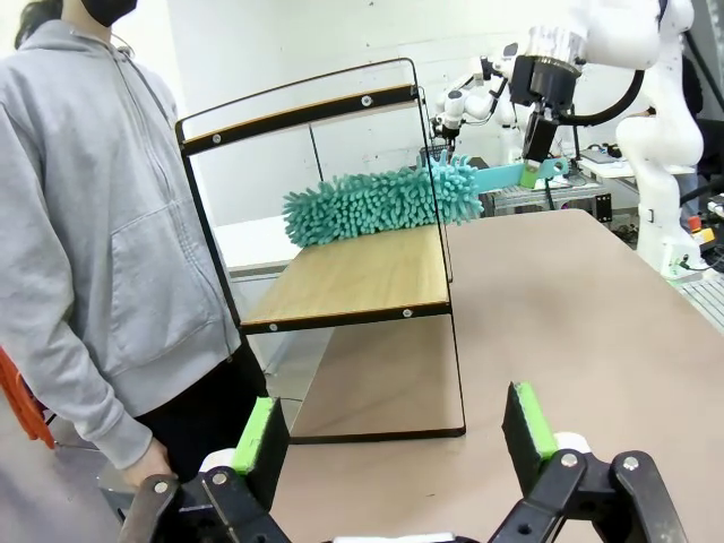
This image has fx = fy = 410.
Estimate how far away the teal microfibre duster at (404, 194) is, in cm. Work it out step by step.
Physical size ≈ 27.7 cm
Edges: (284, 212), (477, 184)
Apparent size = √((477 - 284)² + (212 - 184)²) = 195 px
Distance from the camera = focal length × physical size / apparent size = 410 × 27.7 / 195 = 58.2 cm
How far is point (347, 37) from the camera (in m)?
3.12
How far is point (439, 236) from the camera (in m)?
0.51
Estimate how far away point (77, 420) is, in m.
0.40
